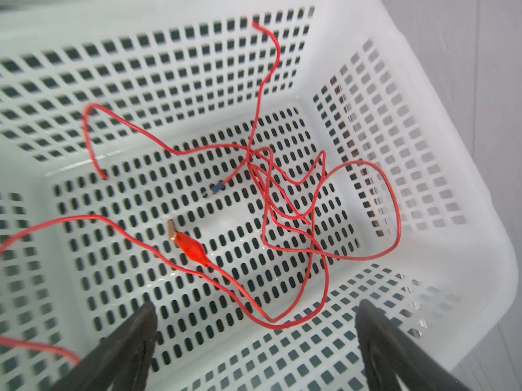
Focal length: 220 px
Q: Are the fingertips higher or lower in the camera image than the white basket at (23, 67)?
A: lower
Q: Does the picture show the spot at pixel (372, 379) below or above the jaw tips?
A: below
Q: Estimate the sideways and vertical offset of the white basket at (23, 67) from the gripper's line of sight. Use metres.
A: left by 0.133 m and up by 0.089 m
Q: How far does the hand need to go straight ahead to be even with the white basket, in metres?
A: 0.082 m
